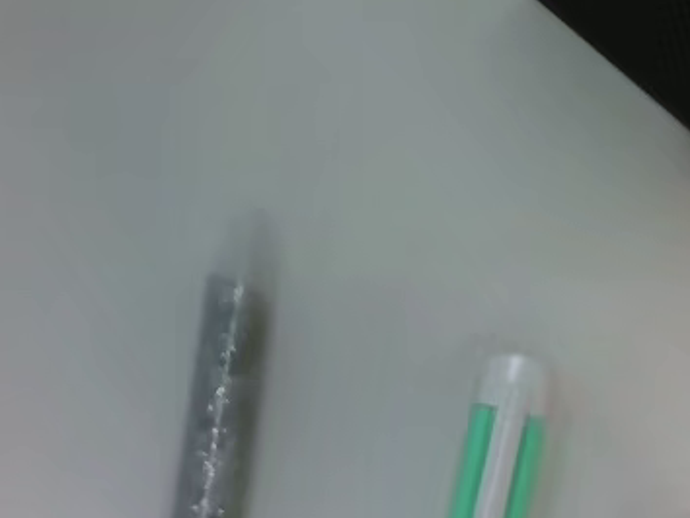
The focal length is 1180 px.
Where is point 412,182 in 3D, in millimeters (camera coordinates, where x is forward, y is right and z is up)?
(266, 15, 17)

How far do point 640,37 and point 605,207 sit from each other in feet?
0.13

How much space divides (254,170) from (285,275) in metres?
0.03

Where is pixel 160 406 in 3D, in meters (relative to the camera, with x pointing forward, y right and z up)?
(0.258, -0.039, -0.031)

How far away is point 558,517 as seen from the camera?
0.25 m

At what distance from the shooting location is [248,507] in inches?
9.89

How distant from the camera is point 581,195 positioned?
0.26 meters

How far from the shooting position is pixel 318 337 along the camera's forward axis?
0.26 metres

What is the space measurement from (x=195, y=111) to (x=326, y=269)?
4.8cm

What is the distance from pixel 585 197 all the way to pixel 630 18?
0.137ft

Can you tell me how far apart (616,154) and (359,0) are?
7.1cm

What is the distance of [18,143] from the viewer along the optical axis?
274mm

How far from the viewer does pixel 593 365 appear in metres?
0.25

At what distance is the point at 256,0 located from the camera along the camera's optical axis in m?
0.28

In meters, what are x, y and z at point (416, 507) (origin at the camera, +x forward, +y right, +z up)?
(0.250, 0.015, -0.052)

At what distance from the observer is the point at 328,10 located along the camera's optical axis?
27.7 cm

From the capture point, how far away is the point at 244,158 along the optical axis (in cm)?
27.0

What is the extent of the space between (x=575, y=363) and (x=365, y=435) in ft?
0.16
